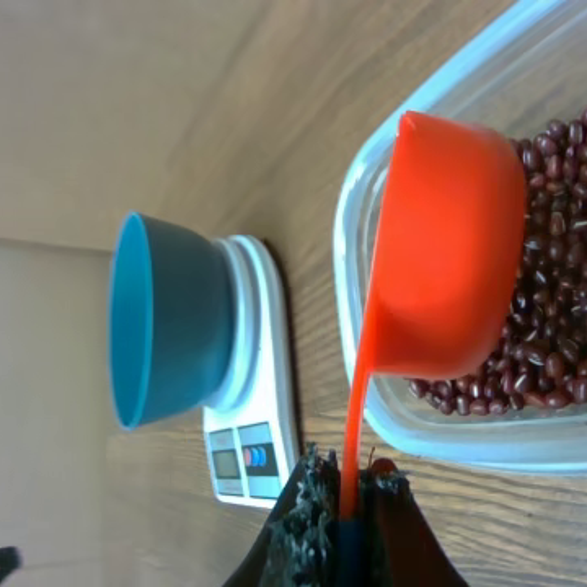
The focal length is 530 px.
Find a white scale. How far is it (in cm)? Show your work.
Location: (248, 410)
Endpoints: (251, 237), (251, 504)
Span in the image = 504 - 237 = 267 px
Physical span ≈ 21.0 cm
Depth = focal length · physical span / span in the image = 530 · 21.0 / 267 = 41.7 cm
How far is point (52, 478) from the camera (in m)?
0.988
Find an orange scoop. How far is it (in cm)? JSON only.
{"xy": [449, 243], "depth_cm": 10.5}
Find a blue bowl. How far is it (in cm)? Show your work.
Location: (168, 282)
Endpoints: (172, 224), (172, 414)
Span in the image = 414 - 224 = 190 px
Physical span ≈ 13.8 cm
Depth = focal length · physical span / span in the image = 530 · 13.8 / 190 = 38.5 cm
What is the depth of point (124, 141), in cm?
69.8
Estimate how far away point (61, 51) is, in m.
0.530
